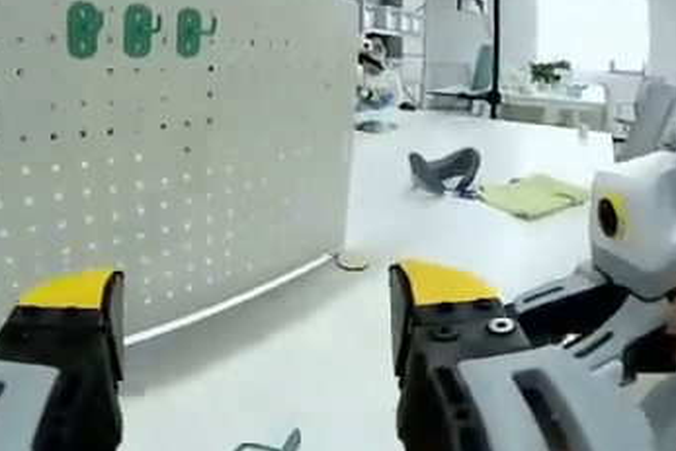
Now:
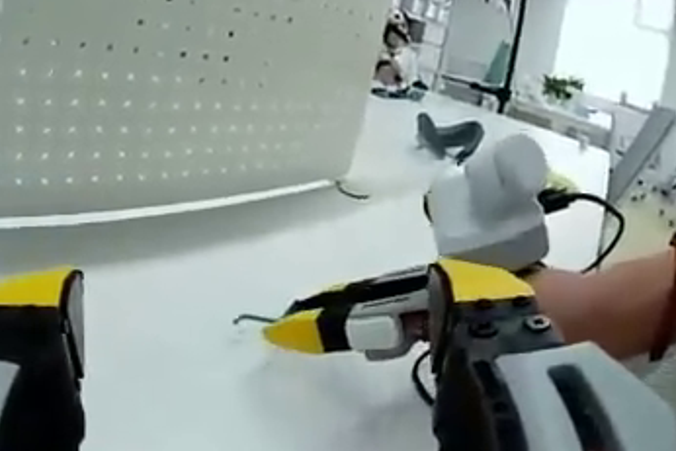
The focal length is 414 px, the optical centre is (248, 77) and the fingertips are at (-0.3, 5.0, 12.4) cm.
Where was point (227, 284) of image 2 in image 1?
[239, 400]
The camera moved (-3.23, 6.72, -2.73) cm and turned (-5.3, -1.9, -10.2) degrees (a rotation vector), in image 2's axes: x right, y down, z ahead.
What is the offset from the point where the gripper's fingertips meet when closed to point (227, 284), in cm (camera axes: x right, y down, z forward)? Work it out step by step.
In image 1: (239, 400)
Lens distortion: too large to triangulate
Depth: about 33.4 cm
Right of the camera: about -1.9 cm
Down from the camera: about 18.3 cm
Offset = (right, down, depth) - fingertips = (-1.9, 18.3, 33.4) - (-0.3, 5.0, 12.4) = (-1.6, 13.3, 21.0) cm
Between the fingers? no
